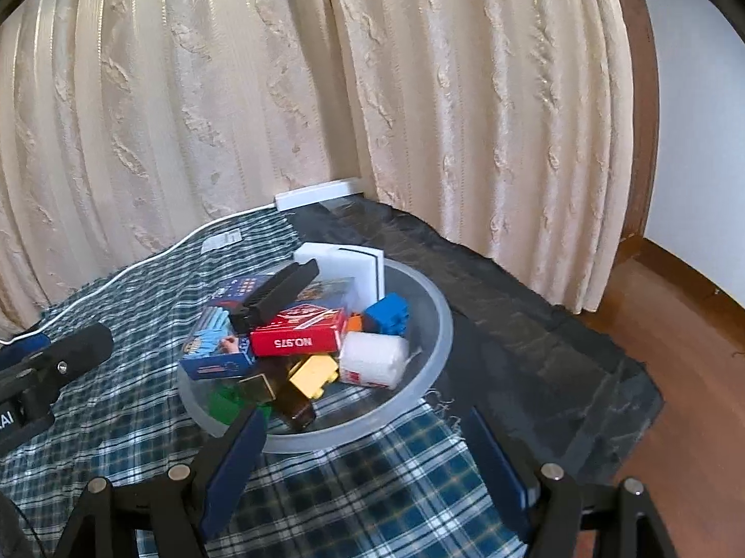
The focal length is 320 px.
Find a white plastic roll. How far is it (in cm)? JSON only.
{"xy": [372, 359], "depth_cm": 20.5}
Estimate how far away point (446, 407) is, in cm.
20.4
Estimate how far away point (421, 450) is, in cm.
18.0
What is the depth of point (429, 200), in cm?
65.6
